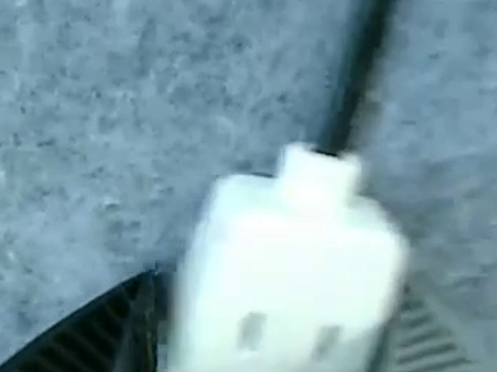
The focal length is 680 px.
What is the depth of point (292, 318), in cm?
10.1
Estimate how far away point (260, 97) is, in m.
0.10
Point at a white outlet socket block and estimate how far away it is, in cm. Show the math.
Pixel: (291, 274)
Endpoints: (281, 366), (304, 147)
Apparent span = √((304 - 281)² + (366 - 147)²) = 220 px
Actual span ≈ 3.4 cm
Depth = focal length × actual span / apparent span = 680 × 3.4 / 220 = 10.5 cm
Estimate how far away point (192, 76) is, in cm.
10.1
